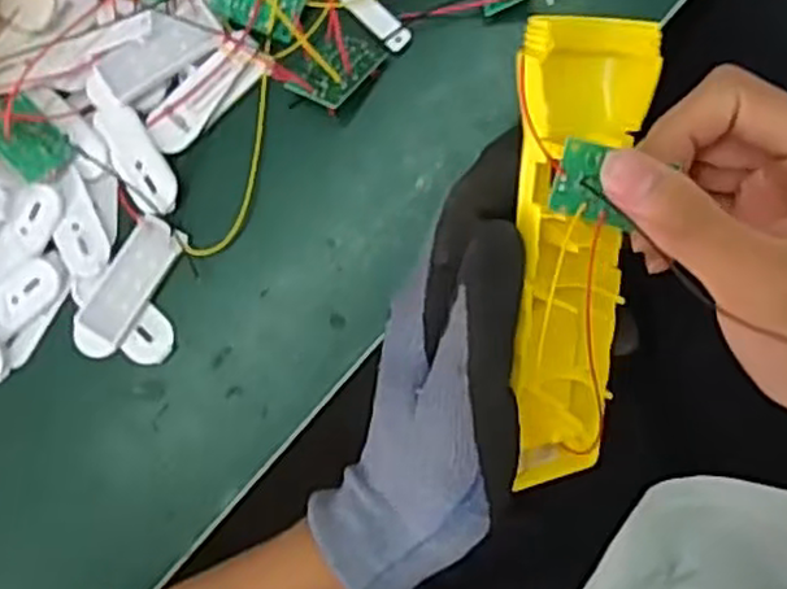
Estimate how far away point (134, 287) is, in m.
0.344
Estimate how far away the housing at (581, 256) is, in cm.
29.6
